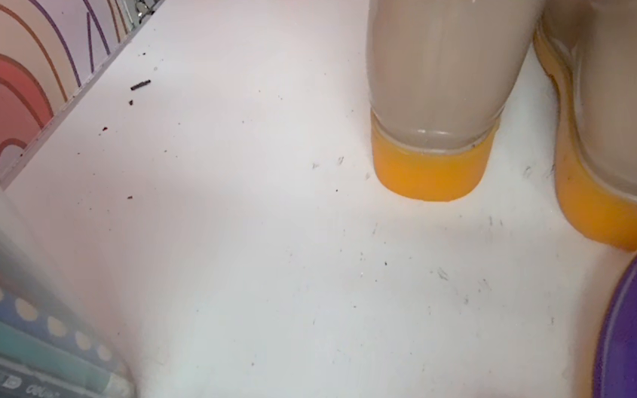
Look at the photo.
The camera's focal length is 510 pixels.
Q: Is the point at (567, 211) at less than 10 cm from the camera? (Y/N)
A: N.
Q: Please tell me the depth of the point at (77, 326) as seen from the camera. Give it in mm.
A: 155
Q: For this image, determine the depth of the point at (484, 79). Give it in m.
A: 0.201
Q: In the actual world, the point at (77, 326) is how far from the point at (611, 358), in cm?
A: 16.7
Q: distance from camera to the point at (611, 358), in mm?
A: 152
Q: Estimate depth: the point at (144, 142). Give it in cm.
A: 29.1
